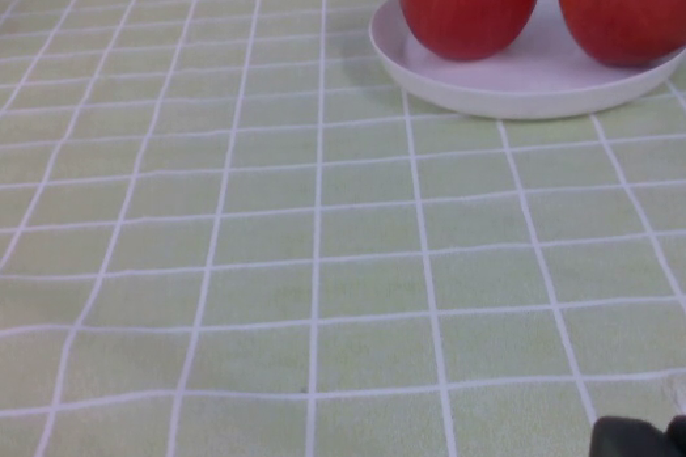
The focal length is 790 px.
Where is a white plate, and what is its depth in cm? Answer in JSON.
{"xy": [543, 79], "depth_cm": 48.2}
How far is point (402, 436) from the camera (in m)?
0.295
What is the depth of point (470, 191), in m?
0.409
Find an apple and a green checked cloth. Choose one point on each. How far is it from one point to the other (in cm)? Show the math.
Apple: pixel (462, 22), depth ≈ 46.2 cm
Green checked cloth: pixel (288, 328), depth ≈ 34.8 cm
Gap across the image ≈ 19.8 cm
Depth gap = 46.2 − 34.8 = 11.4 cm
Total distance = √(gap across the image² + depth gap²) = √(19.8² + 11.4²) = 22.8 cm
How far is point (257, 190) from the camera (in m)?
0.435
